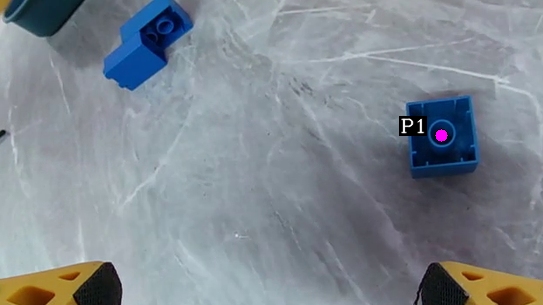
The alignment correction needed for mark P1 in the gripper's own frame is 78 millimeters right and 1 millimeter up.
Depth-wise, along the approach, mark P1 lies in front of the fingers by 75 millimeters.
